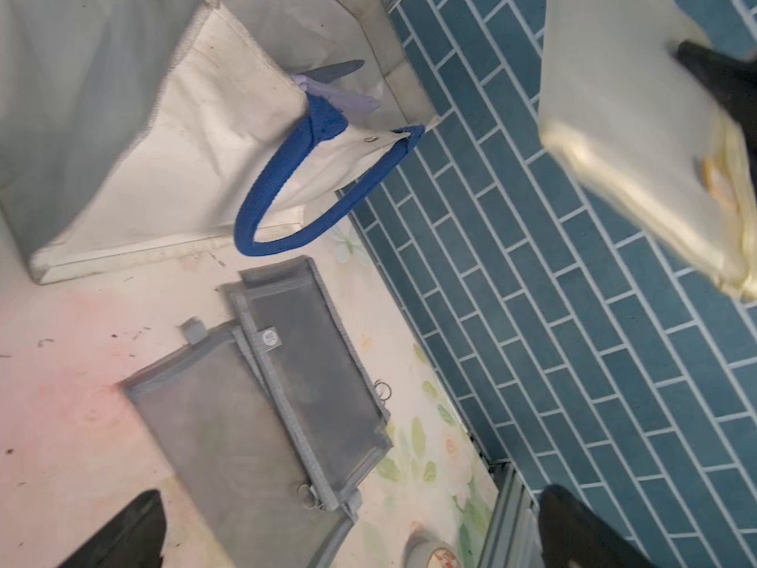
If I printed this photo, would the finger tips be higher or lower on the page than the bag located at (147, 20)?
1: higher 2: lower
2
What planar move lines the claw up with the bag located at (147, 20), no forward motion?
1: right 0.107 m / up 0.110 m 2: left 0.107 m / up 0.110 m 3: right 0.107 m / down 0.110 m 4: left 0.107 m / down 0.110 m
2
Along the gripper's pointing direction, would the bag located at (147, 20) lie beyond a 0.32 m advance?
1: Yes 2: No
2
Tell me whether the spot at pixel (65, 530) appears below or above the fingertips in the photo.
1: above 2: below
2
